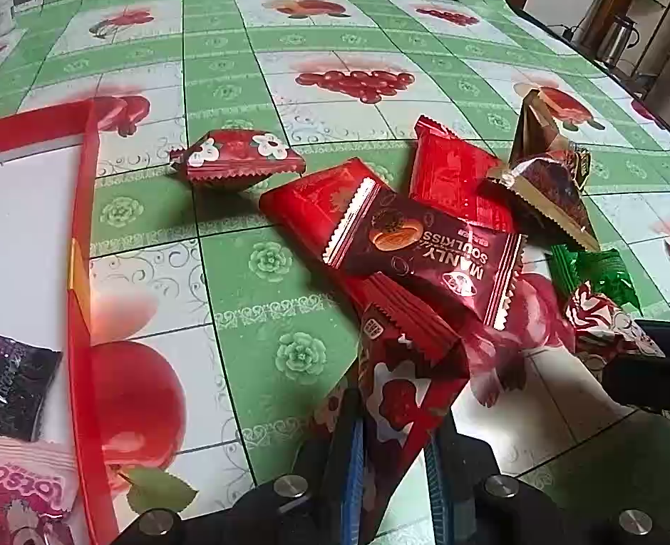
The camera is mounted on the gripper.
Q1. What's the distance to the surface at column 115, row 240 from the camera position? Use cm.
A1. 19.1 cm from the camera.

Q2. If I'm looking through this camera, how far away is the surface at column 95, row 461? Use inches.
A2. The depth is 4.7 in.

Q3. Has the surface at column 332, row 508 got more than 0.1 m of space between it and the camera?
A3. no

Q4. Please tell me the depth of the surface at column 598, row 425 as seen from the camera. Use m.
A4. Roughly 0.160 m from the viewpoint.

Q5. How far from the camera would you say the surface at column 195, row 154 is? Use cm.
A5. I'd estimate 17.5 cm.

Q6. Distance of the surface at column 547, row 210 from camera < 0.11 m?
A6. no

